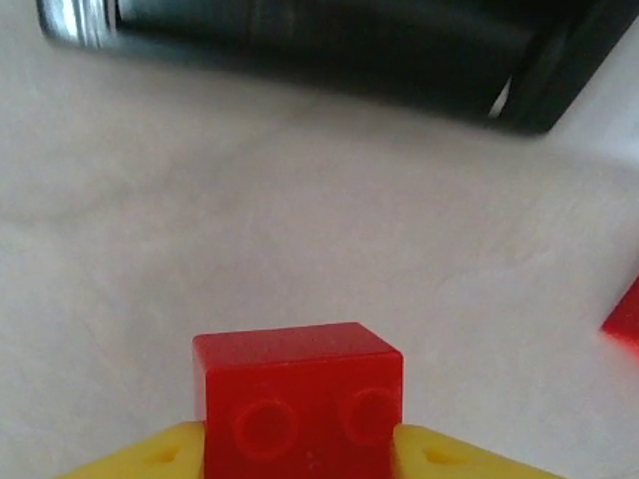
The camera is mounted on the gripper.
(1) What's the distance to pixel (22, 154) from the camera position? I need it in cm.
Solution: 15.5 cm.
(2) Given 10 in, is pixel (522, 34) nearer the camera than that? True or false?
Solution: True.
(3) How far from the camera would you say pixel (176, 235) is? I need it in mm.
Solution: Maybe 164 mm.
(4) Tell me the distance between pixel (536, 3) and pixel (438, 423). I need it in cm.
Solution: The distance is about 12.3 cm.
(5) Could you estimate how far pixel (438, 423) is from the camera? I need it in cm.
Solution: 18.3 cm.
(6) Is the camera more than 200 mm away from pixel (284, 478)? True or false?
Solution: False.
